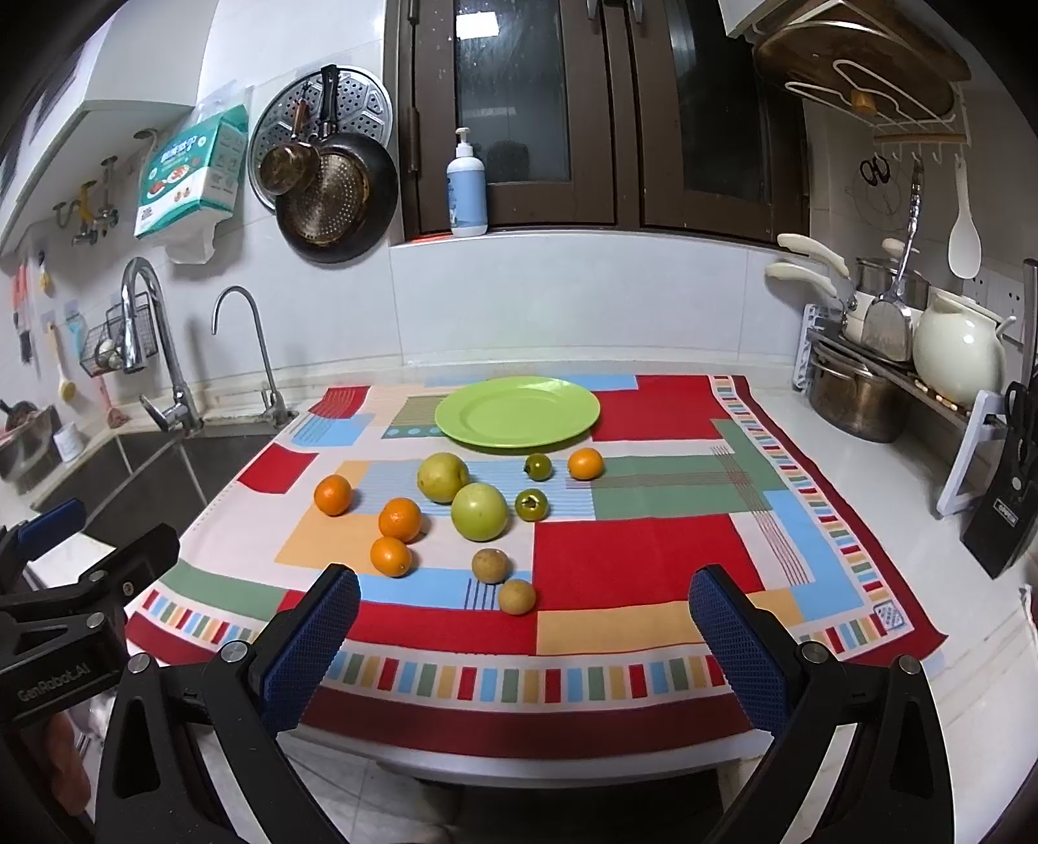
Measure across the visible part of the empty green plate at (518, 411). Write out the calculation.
Real span ≈ 21.8 cm
Edge pixels: (434, 414), (599, 414)
Apparent span = 599 - 434 = 165 px
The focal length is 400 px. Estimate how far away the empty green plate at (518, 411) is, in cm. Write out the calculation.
Distance = focal length · real span / apparent span = 400 · 21.8 / 165 = 52.8 cm
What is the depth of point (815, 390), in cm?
53.8
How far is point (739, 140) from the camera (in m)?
0.485
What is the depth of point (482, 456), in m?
0.463
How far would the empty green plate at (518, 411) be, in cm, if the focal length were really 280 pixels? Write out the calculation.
Distance = focal length · real span / apparent span = 280 · 21.8 / 165 = 37.0 cm
